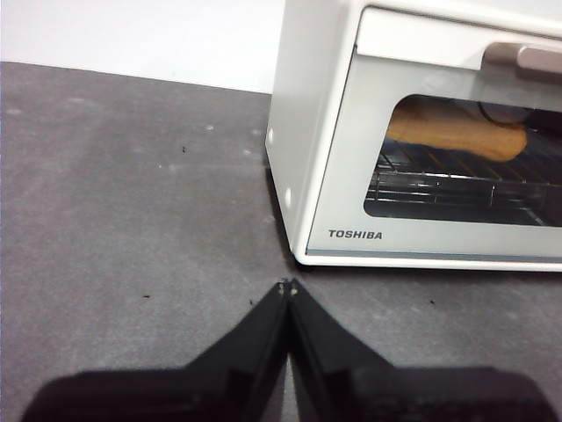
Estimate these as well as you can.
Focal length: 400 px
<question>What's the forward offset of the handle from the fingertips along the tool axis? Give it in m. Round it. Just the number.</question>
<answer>0.11</answer>
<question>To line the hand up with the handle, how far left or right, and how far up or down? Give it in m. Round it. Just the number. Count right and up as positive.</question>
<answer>(0.12, 0.07)</answer>
